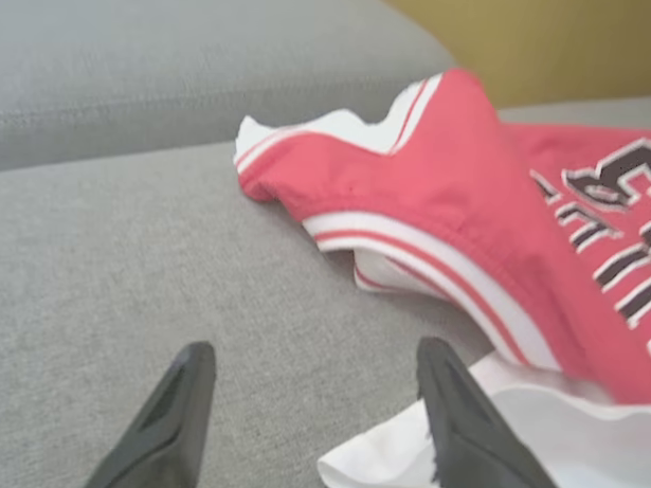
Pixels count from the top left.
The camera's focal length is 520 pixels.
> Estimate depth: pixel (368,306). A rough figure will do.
Estimated at 0.21 m.
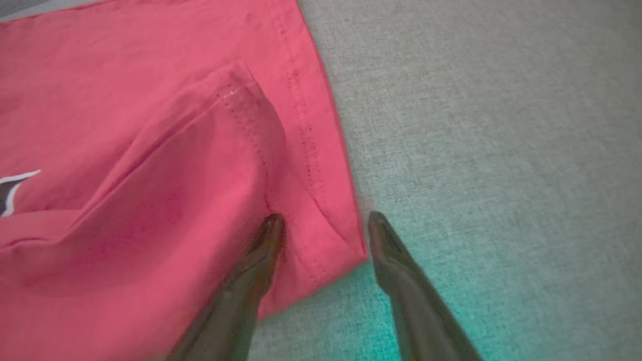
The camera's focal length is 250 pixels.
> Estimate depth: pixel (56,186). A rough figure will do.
Estimated at 0.10 m.
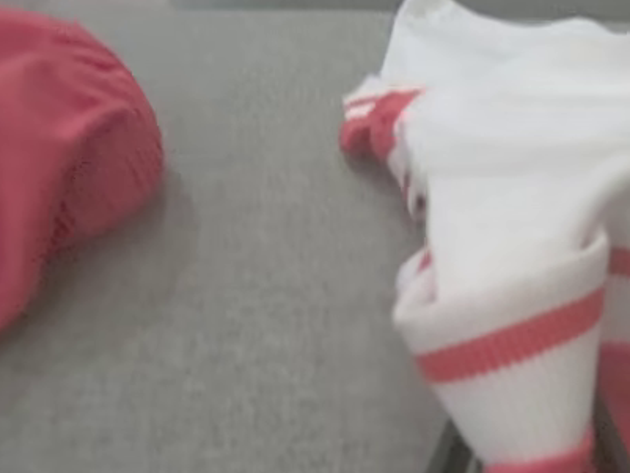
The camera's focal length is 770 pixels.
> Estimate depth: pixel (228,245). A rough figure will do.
Estimated at 0.22 m.
